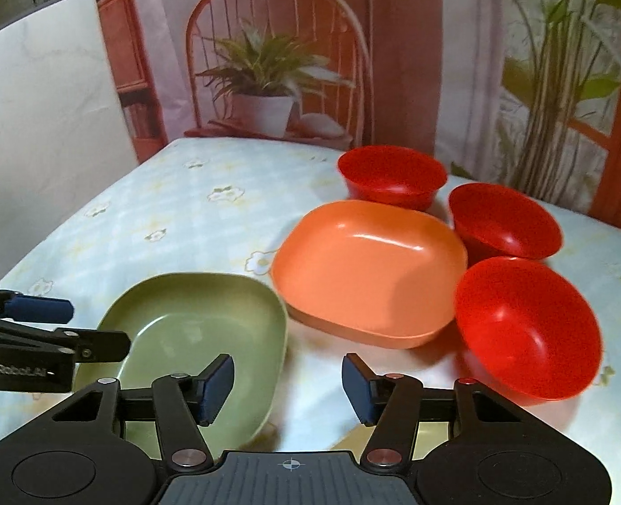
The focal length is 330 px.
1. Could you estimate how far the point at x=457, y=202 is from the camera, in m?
0.293 m.
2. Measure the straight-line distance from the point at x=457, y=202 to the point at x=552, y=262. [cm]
12.9 cm.
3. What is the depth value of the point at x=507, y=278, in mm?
218 mm.
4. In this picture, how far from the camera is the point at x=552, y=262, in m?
0.283 m.
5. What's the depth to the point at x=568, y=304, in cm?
18.8 cm.
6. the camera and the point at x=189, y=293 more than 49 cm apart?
No.
